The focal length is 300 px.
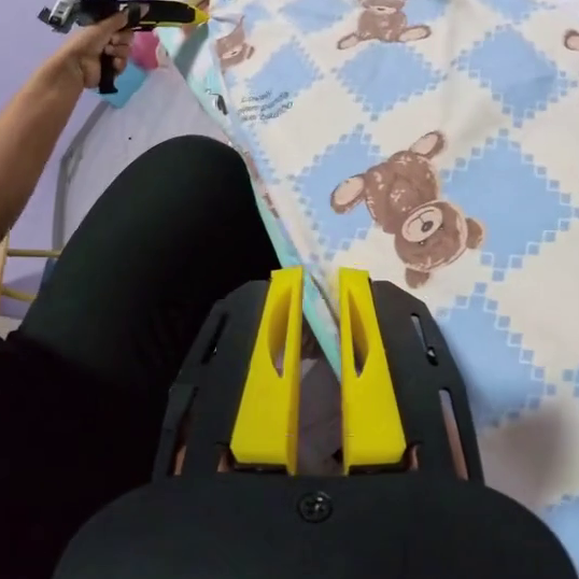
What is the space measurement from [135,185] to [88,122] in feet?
8.921

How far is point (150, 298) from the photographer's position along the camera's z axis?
0.248 m

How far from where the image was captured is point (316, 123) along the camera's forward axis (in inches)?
8.77

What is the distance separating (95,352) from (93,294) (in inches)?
2.02

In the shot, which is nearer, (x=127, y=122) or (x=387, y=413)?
(x=387, y=413)

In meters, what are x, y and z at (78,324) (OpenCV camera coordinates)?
(-0.187, 0.032, 0.235)

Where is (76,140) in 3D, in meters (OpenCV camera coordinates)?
(-1.916, -1.273, 2.161)

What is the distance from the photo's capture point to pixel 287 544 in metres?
0.041

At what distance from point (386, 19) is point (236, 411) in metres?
0.315

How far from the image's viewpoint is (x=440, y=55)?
172 mm

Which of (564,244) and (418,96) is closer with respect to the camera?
(564,244)

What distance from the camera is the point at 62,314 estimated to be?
0.240 m

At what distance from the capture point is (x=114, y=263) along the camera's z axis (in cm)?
25.0

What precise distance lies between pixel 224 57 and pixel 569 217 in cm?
39.7

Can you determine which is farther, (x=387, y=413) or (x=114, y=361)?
(x=114, y=361)

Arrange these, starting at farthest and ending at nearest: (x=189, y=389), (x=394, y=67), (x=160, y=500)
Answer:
(x=394, y=67), (x=189, y=389), (x=160, y=500)

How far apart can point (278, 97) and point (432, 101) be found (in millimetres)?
142

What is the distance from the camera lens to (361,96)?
0.205 m

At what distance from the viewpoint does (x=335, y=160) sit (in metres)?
0.208

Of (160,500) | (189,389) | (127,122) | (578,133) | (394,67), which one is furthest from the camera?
(127,122)

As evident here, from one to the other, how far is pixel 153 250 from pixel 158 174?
7.9 centimetres

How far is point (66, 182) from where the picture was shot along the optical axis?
222.3 centimetres

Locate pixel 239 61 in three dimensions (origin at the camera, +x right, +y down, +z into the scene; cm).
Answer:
(-6.4, -26.1, 29.4)
